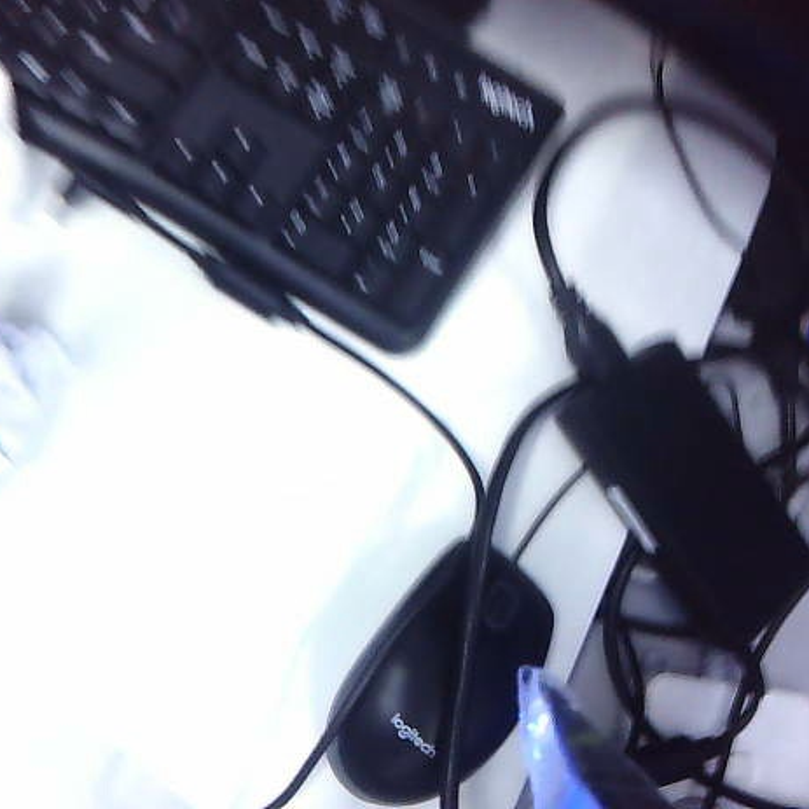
<question>Along the line the hand is pointing, how far ahead of the fingertips does the mouse at (x=441, y=677) lie? Answer in millimetres. A rough figure will do.</question>
<answer>137</answer>
<question>distance left right from fingers to the mouse at (x=441, y=677)? Answer in millimetres. A rough figure will do. Positive means left.</question>
<answer>-62</answer>
